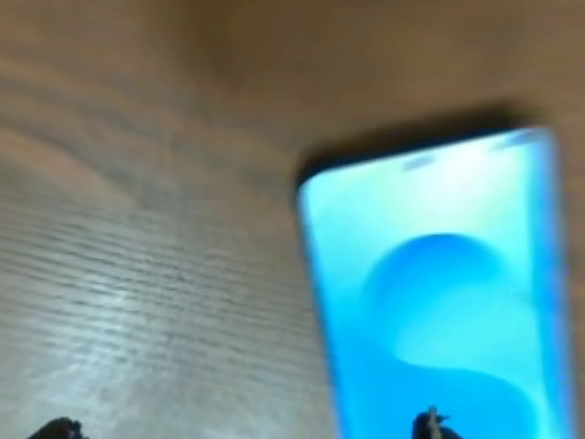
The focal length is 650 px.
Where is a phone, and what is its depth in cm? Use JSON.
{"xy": [429, 209], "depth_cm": 19.6}
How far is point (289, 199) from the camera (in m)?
0.202
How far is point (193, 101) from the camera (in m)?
0.193
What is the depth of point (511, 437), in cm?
21.8
